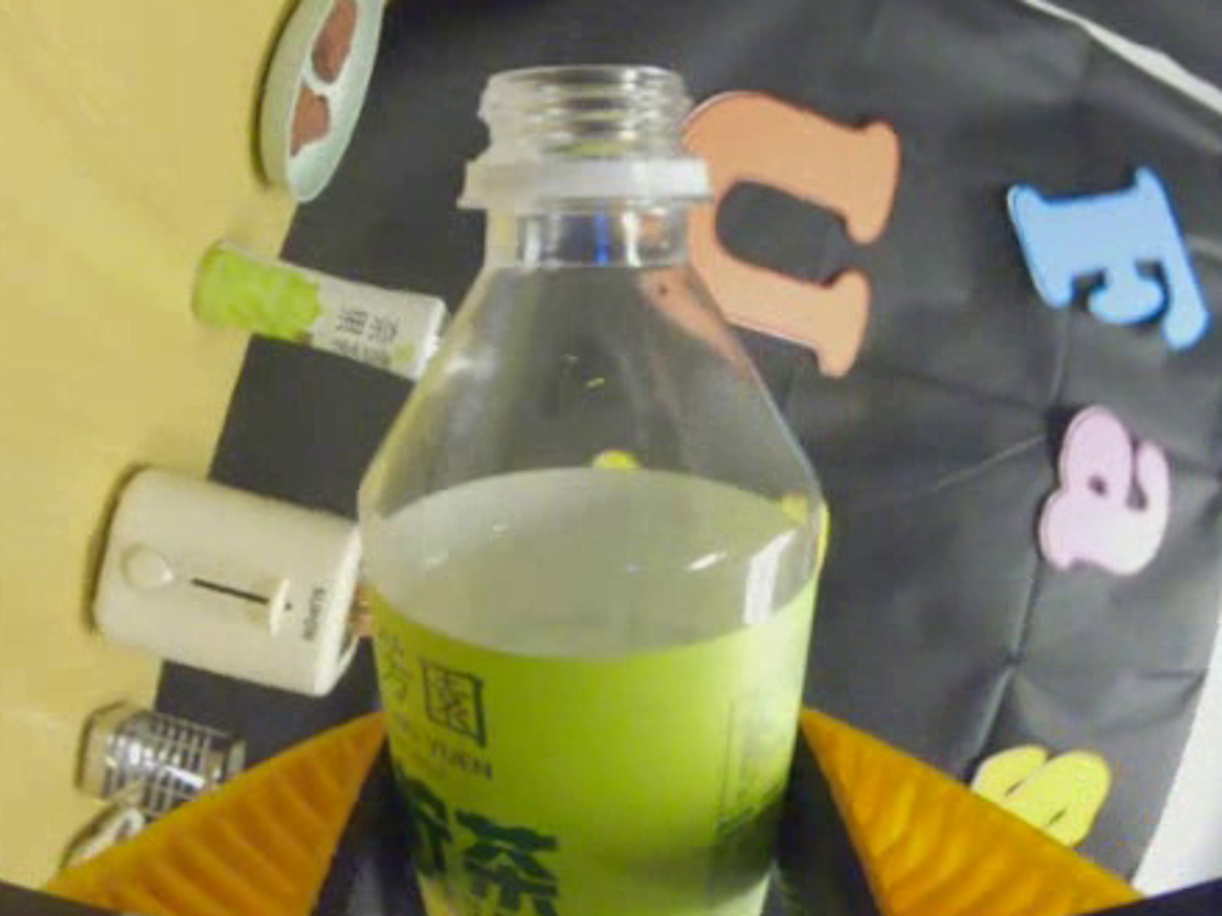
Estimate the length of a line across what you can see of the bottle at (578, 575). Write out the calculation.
Physical span ≈ 5.6 cm
Edges: (369, 592), (821, 557)
Apparent span = √((821 − 369)² + (592 − 557)²) = 453 px
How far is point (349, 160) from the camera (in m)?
0.828
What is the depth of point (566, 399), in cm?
10.6
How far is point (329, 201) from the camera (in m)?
0.818
